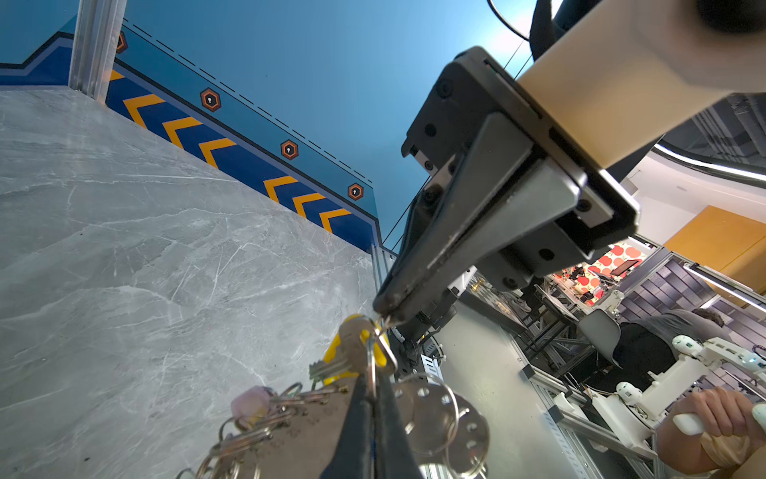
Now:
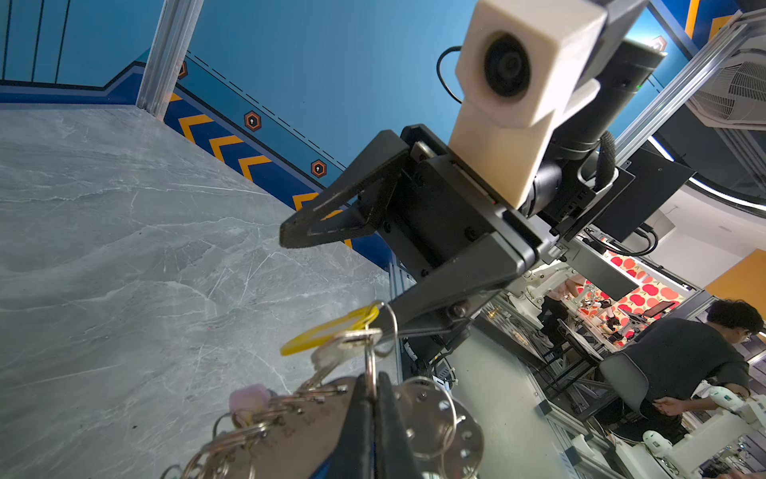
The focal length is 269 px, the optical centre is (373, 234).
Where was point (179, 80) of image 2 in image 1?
[118, 54]
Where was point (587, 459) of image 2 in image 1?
[568, 415]
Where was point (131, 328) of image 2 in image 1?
[76, 345]
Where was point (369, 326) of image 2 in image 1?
moved
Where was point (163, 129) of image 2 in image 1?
[105, 113]
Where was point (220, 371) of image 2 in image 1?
[189, 381]
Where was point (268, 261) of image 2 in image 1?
[239, 254]
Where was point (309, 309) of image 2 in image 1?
[288, 301]
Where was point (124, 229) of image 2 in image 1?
[60, 231]
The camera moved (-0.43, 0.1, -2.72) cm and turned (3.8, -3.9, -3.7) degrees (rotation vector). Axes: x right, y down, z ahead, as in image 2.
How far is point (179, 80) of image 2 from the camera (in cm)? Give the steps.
In image 1: (118, 54)
Lens distortion: small, but non-square pixels can throw off triangulation
Depth by eye ~ 65.3 cm
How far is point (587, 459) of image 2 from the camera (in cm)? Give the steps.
In image 1: (568, 415)
Lens distortion: small, but non-square pixels can throw off triangulation
Depth by eye ~ 65.6 cm
